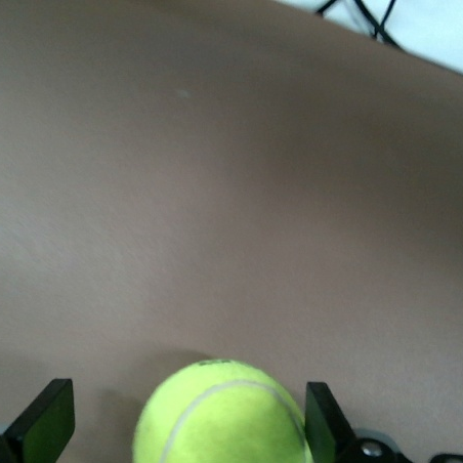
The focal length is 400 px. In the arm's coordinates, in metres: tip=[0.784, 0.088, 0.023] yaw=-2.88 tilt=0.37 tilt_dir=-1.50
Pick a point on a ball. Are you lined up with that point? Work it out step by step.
Ball: at (221, 429)
Spot straight below the gripper: (192, 391)
Error right in the image ≈ 0.010 m
Error up in the image ≈ -0.010 m
Image right, in the arm's axes = (cos(yaw), sin(yaw)) = (cos(-2.88), sin(-2.88)) = (-0.966, -0.259)
Image up, in the arm's axes = (-sin(yaw), cos(yaw)) = (0.259, -0.966)
Move = error right · image right + error up · image up = 0.010 · (-0.966, -0.259) + (-0.010) · (0.259, -0.966) = (-0.012, 0.007) m
Target = tip + move = (0.784, 0.088) + (-0.012, 0.007) = (0.772, 0.095) m
Distance to move = √((-0.012)² + 0.007²) = 0.014 m
Lined up (within 0.02 m)? 0.014 < 0.02, so yes
